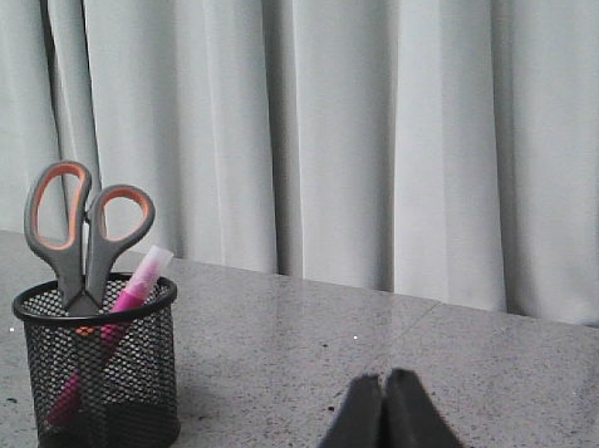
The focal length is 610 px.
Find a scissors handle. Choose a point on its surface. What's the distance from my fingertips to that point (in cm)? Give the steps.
Where the fingertips would meet: at (390, 419), depth ~ 11.7 cm
Scissors handle: at (103, 247), depth ~ 40.2 cm
Ahead = object depth - fingertip depth = 40.2 - 11.7 = 28.5 cm
Right of the fingertips ~ -18.5 cm
Down from the fingertips ~ -3.5 cm
Straight-line distance = sqrt(ahead**2 + right**2 + down**2) = sqrt(28.5**2 + (-18.5)**2 + (-3.5)**2) = 34.2 cm
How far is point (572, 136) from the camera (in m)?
0.624
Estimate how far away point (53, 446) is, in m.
0.361
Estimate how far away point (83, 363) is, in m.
0.351
